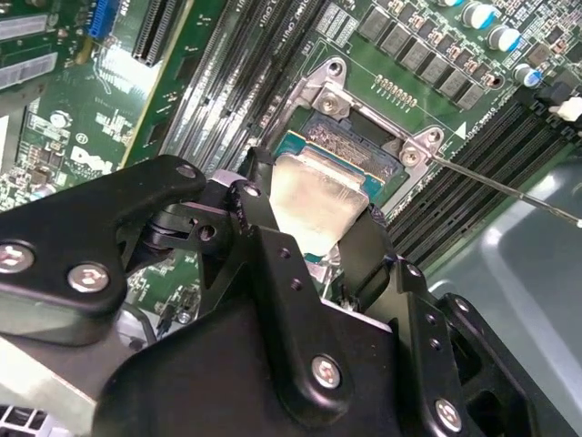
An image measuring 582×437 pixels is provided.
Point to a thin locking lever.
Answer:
(509, 190)

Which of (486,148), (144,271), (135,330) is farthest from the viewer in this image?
(135,330)

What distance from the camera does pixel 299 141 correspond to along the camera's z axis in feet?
0.445

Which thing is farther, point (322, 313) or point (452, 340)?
point (452, 340)

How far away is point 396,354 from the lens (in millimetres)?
85

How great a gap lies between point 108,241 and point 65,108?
0.408 feet

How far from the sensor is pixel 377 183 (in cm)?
14.6

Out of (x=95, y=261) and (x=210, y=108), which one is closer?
(x=95, y=261)

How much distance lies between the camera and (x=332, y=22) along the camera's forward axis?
0.139 meters

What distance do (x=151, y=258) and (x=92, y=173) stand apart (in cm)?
10.7

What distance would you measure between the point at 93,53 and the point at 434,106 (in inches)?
5.75

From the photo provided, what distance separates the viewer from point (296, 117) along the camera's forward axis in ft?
0.526

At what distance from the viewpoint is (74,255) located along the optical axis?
0.062 m

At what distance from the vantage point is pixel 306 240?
0.158 metres

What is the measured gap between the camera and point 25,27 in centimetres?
9.9

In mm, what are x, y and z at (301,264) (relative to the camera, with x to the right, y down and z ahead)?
(3, 11, 85)

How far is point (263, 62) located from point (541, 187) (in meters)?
0.150

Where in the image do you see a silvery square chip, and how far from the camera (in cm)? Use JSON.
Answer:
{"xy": [314, 195], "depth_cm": 14.4}

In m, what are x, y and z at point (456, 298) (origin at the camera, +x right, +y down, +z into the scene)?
(0.053, 0.026, 0.114)
